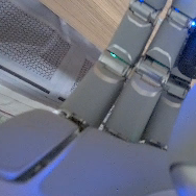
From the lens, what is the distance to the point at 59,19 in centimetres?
56.0

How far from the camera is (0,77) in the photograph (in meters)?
0.497

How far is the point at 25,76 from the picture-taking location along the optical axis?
1.653ft

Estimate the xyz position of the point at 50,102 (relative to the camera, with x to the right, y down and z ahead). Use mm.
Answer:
(-84, 8, 508)

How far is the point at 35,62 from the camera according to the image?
1.660 ft

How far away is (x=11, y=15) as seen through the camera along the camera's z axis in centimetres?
52.7

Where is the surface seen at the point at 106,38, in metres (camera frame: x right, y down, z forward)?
(0.022, -0.116, 0.499)

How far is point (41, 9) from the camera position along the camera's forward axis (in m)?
0.548

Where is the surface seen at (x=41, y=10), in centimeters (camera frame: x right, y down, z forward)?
(-11.0, -17.1, 54.7)

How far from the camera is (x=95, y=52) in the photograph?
58.2 cm

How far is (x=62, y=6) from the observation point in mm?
495

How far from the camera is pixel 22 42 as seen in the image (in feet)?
1.679
